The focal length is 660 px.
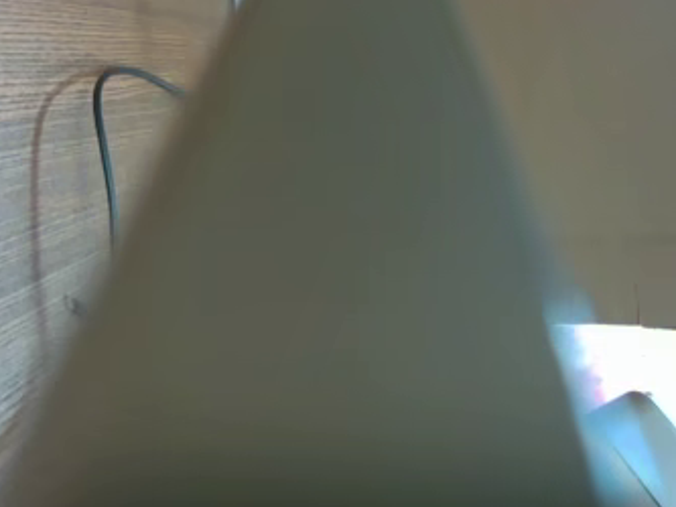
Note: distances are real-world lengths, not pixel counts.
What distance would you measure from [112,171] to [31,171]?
70 millimetres

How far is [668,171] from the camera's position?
34.35 inches

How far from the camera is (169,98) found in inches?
17.44

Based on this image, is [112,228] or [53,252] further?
[112,228]

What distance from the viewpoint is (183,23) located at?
1.508 ft

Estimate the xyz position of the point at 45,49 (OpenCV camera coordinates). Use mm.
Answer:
(-143, -100, 320)

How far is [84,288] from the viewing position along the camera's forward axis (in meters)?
0.36

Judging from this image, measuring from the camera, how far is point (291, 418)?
8.4 centimetres

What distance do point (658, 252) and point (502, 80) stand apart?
1.086ft

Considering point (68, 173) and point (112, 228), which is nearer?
point (68, 173)

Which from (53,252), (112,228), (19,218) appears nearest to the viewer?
(19,218)

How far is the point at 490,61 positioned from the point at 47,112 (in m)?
0.66

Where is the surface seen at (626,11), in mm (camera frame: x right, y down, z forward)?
(364, -306, 810)

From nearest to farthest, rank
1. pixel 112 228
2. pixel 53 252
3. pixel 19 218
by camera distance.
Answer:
pixel 19 218 → pixel 53 252 → pixel 112 228

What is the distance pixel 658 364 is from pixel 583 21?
1757mm

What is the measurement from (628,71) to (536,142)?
0.14 m

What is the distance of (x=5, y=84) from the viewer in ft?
0.96

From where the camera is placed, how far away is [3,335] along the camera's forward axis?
299mm

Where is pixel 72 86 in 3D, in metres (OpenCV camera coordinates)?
(-0.138, -0.087, 0.340)

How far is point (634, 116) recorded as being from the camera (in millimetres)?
852

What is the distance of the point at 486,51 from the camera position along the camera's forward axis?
2.786 ft

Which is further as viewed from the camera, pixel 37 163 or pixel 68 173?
pixel 68 173

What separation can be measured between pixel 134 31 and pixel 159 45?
3.2 cm
